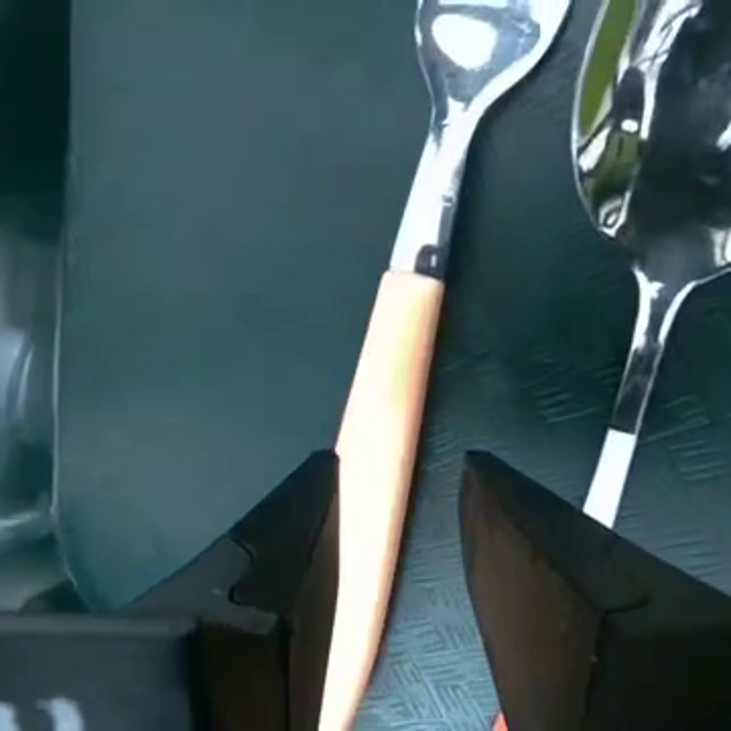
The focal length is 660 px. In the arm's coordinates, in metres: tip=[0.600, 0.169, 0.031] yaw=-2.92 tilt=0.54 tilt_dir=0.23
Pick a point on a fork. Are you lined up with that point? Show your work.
Fork: pixel (378, 415)
Spot straight below the gripper: (417, 453)
Gap right in the picture: about -0.007 m
Gap up in the picture: about 0.007 m
Picture right, in the arm's axes = (cos(yaw), sin(yaw)) = (cos(-2.92), sin(-2.92)) = (-0.976, -0.220)
Picture up, in the arm's axes = (-sin(yaw), cos(yaw)) = (0.220, -0.976)
Move = gap right * picture right + gap up * picture up = -0.007 * (-0.976, -0.220) + 0.007 * (0.220, -0.976) = (0.008, -0.005) m
Target = tip + move = (0.600, 0.169) + (0.008, -0.005) = (0.608, 0.164) m
Length of the move = sqrt(0.008^2 + (-0.005)^2) = 0.009 m
Lined up (within 0.02 m)? 0.009 < 0.02, so yes
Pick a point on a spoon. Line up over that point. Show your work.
Spoon: pixel (725, 102)
Spot straight below the gripper: (417, 453)
Gap right in the picture: about 0.038 m
Gap up in the picture: about 0.058 m
Picture right, in the arm's axes = (cos(yaw), sin(yaw)) = (cos(-2.92), sin(-2.92)) = (-0.976, -0.220)
Picture up, in the arm's axes = (-sin(yaw), cos(yaw)) = (0.220, -0.976)
Move = gap right * picture right + gap up * picture up = 0.038 * (-0.976, -0.220) + 0.058 * (0.220, -0.976) = (-0.024, -0.065) m
Target = tip + move = (0.600, 0.169) + (-0.024, -0.065) = (0.576, 0.104) m
Length of the move = sqrt((-0.024)^2 + (-0.065)^2) = 0.069 m
Lined up to begin with (within 0.02 m)? 0.069 >= 0.02, so no
